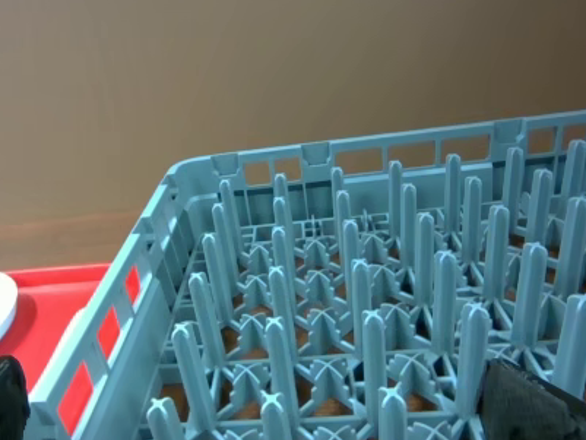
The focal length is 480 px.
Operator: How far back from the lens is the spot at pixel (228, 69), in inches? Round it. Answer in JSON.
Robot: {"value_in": 22}
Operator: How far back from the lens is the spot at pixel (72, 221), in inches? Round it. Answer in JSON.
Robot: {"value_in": 25}
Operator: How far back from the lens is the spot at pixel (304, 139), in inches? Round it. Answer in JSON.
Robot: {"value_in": 24}
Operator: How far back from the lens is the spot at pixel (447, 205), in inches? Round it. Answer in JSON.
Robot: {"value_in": 18}
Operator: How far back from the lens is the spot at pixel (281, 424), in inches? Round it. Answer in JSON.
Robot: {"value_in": 10}
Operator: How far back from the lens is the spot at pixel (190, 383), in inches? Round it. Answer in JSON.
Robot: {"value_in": 11}
